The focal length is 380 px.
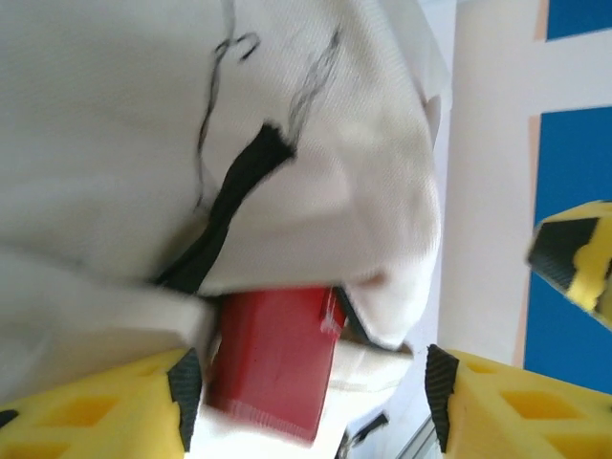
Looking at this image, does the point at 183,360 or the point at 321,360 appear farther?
the point at 321,360

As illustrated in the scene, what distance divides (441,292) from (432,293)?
0.263 ft

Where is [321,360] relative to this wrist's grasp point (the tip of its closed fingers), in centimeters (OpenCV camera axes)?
(0.4, 1.2, 3.9)

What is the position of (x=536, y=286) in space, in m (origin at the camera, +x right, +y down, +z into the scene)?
(0.359, 0.092, 0.581)

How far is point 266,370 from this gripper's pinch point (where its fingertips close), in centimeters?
2.3

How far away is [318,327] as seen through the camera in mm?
132

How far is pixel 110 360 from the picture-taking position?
0.093m

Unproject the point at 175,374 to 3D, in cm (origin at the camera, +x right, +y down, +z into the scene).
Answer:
(-2.8, 3.1, 8.0)

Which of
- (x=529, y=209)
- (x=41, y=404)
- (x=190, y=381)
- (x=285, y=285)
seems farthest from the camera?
(x=529, y=209)

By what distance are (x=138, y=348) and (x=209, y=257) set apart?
0.031 m

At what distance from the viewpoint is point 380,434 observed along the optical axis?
44.3cm

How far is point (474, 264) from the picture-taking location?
2.066 feet

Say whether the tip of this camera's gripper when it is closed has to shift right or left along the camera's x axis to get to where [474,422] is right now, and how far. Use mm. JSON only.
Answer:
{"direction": "right", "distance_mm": 29}

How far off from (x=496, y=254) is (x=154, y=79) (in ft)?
2.037

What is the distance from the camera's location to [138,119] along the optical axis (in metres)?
0.109

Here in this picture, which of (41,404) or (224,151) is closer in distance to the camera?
(41,404)

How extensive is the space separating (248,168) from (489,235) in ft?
1.974

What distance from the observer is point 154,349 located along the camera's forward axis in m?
0.099

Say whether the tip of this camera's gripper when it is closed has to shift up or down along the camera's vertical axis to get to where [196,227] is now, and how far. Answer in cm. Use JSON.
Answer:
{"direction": "up", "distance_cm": 3.5}

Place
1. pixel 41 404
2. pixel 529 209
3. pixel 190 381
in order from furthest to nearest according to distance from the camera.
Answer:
pixel 529 209 → pixel 190 381 → pixel 41 404

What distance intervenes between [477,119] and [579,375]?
425 millimetres

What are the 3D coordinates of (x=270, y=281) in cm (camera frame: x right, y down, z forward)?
(-1.2, 1.7, 12.0)

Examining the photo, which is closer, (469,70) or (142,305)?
(142,305)

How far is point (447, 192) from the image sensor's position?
0.651 metres

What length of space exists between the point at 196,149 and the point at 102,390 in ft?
0.243

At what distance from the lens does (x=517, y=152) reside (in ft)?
1.953

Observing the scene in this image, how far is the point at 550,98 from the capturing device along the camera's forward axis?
0.572 meters
